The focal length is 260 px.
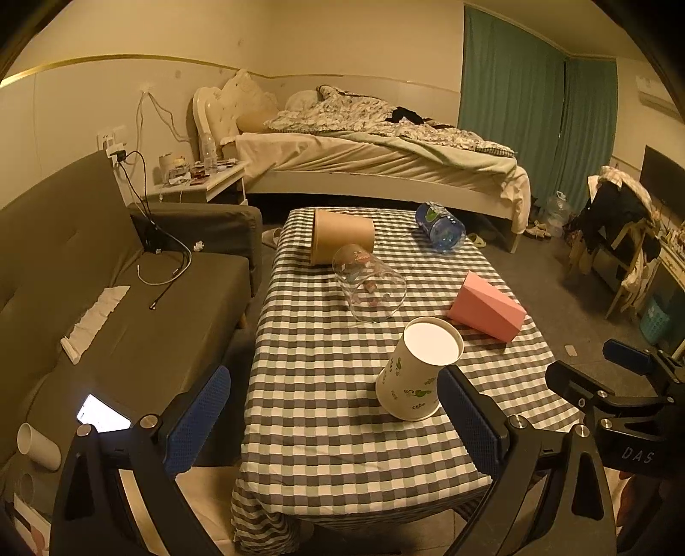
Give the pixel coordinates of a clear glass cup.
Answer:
(367, 282)

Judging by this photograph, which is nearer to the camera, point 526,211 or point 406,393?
point 406,393

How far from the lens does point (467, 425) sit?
0.07 m

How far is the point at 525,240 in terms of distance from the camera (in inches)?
70.23

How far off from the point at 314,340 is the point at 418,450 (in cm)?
16.6

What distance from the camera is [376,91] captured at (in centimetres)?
216.3

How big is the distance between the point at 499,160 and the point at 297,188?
1.24m

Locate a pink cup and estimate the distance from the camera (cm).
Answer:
(485,306), 28.0 cm

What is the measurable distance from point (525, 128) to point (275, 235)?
324.5 cm

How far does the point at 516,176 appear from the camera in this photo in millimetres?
1225

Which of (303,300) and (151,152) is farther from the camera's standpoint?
(151,152)

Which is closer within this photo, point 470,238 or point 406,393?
point 406,393

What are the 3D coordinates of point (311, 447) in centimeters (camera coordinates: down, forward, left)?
(13.4, 20.0, 1.8)

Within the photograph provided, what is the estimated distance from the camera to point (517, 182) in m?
1.25

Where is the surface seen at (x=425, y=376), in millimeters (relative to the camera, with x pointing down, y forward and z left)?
(65, 188, -72)

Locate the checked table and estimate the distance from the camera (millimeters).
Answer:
(334, 428), 216 millimeters

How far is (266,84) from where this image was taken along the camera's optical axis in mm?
2097

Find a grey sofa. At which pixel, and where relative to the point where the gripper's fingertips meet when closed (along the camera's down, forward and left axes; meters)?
[129, 308], offset (0.010, 0.459, 0.582)

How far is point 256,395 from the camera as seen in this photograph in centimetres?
23.6

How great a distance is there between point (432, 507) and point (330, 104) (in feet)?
6.65

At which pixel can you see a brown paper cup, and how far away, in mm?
(341, 235), 363 mm

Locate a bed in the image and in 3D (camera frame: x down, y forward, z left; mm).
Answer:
[376,146], at (-810, 1279, -243)

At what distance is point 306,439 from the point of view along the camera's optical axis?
0.21 meters
